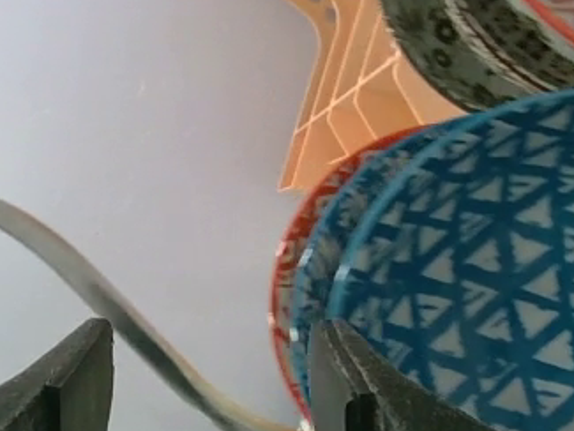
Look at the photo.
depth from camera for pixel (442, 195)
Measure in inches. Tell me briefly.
Looking through the camera, pixel (442, 195) is about 7.4 inches away.
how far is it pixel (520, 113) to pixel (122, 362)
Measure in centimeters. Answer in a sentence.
The segment joining pixel (520, 113) and pixel (122, 362) has a length of 61.5 centimeters.
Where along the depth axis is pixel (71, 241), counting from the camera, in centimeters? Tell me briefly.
The camera is separated from pixel (71, 241) by 70.8 centimeters.
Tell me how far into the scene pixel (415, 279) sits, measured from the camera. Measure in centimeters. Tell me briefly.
Pixel (415, 279) is at a depth of 19.3 centimeters.
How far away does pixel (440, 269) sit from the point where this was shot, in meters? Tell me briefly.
The camera is separated from pixel (440, 269) by 0.194 meters.
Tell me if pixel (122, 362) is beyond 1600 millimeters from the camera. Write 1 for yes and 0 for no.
0
